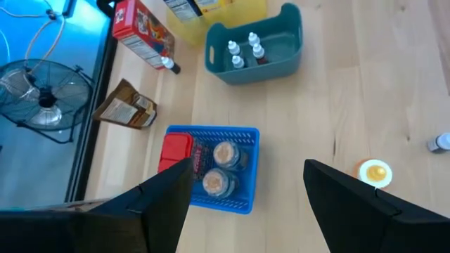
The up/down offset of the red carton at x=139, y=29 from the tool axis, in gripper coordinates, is 83 millimeters up.
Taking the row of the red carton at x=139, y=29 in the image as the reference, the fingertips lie below it.
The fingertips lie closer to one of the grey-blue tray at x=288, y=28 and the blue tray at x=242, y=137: the blue tray.
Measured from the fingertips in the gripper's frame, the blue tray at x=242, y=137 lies 11 millimeters right, 71 millimeters down and 213 millimeters forward.
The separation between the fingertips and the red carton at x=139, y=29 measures 379 millimeters.
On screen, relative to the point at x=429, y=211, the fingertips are higher.
